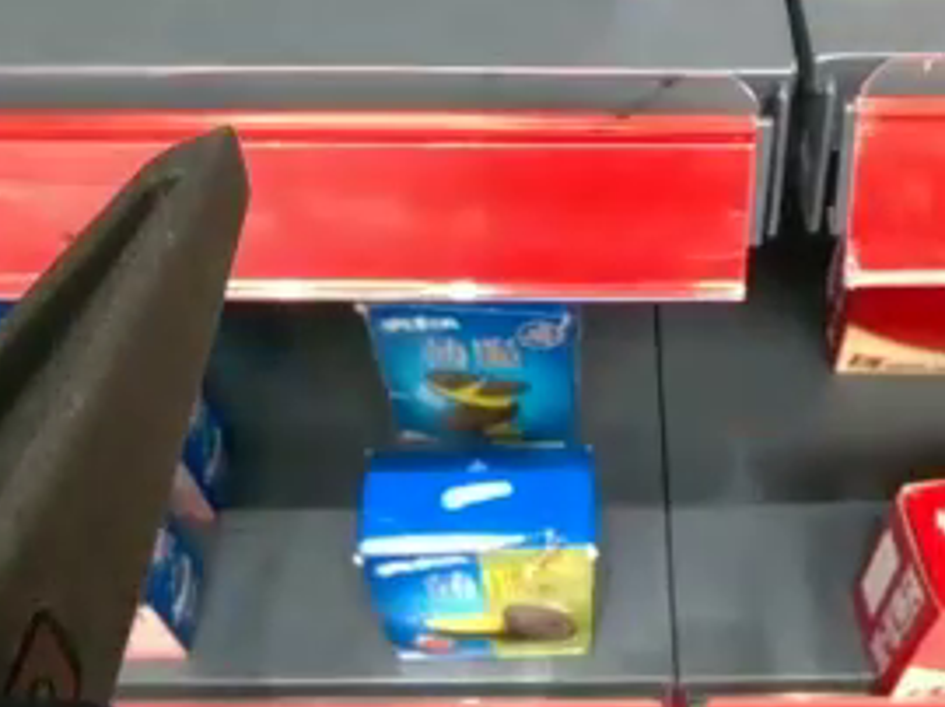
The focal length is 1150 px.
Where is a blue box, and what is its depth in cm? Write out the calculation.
Location: (481, 519)
Endpoints: (358, 553), (596, 553)
Span in pixels = 596 - 358 = 238 px
True span ≈ 9.8 cm
Distance from the camera = focal length · true span / span in pixels = 1150 · 9.8 / 238 = 47.4 cm
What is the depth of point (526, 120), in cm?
22.5
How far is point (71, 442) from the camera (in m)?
0.083
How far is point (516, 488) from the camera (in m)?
0.482
